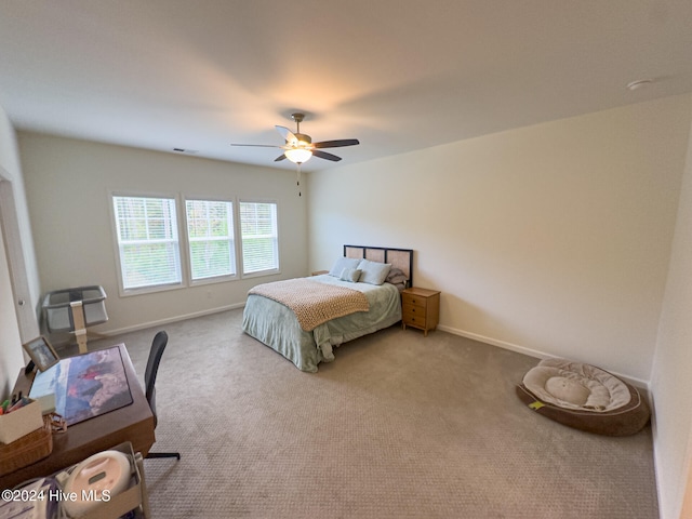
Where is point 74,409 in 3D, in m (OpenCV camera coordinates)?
(-1.36, 0.75, 1.40)

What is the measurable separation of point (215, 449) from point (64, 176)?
12.7 feet

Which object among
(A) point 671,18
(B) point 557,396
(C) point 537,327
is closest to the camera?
(A) point 671,18

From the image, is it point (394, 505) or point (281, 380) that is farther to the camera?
point (281, 380)

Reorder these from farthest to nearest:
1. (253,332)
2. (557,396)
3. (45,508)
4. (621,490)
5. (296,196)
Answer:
1. (296,196)
2. (253,332)
3. (557,396)
4. (621,490)
5. (45,508)

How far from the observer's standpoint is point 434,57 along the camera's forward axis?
1.80 metres

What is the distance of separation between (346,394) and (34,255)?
3.91 metres

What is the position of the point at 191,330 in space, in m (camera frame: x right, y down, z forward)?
(-2.27, 1.04, 4.14)

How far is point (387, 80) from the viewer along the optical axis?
209cm

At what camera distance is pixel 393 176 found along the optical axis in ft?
14.7

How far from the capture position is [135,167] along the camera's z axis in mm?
4035

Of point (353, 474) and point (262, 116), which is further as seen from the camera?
point (262, 116)

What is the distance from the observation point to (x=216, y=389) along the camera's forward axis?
8.91 ft

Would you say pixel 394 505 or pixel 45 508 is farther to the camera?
pixel 394 505

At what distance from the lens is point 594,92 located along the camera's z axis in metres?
2.26

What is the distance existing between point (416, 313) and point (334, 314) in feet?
4.29

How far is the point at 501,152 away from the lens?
132 inches

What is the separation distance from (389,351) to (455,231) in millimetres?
1838

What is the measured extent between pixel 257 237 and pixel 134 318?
234 cm

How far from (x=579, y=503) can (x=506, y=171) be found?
3.03 meters

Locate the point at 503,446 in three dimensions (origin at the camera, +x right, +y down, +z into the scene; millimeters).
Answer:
(1133, 1344, 2025)

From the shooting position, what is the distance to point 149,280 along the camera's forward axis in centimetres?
432

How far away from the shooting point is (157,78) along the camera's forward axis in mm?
2051
